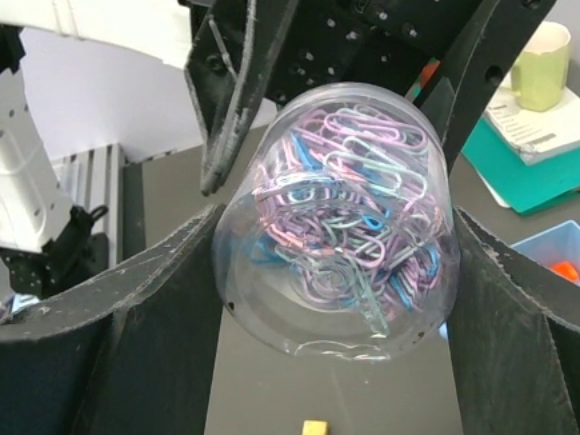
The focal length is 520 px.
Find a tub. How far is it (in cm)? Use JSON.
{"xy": [336, 222], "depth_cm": 11.2}
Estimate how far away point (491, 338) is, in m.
0.10
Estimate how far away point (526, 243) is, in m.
0.54
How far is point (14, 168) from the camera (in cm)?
45.7
